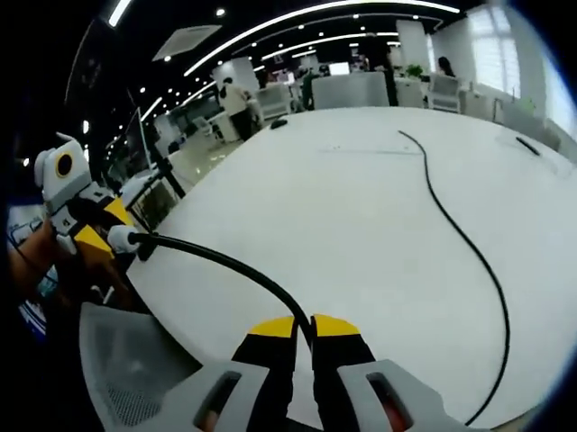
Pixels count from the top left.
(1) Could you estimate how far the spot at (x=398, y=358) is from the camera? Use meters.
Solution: 0.148 m
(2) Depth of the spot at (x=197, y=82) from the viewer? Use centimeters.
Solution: 412.3 cm
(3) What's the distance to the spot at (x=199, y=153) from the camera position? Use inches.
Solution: 166.2 in
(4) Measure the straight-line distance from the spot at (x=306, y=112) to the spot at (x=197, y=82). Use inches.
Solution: 227.4 in
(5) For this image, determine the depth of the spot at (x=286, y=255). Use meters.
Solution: 0.304 m
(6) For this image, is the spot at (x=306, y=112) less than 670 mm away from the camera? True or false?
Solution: false
